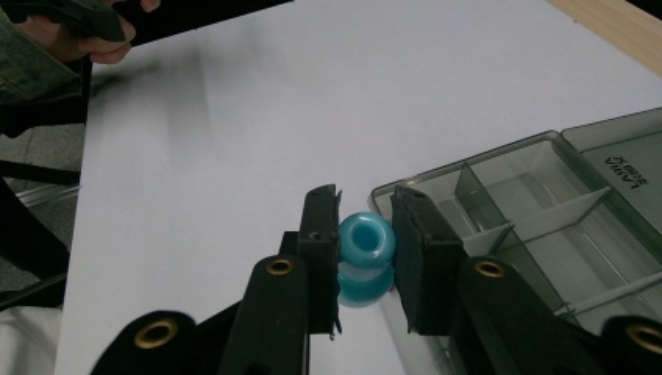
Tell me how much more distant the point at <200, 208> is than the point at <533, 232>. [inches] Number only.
2.5
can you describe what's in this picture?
a black gripper holds a small shiny blue piece over a white surface, with a clear divided plastic box on the right and a person's hand at the top left.
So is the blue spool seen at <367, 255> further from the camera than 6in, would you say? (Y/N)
N
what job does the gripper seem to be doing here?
sorting small parts into a box
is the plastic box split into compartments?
yes, it has dividers that split it into compartments.
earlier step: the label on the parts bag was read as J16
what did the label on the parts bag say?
the label on the parts bag said J16.
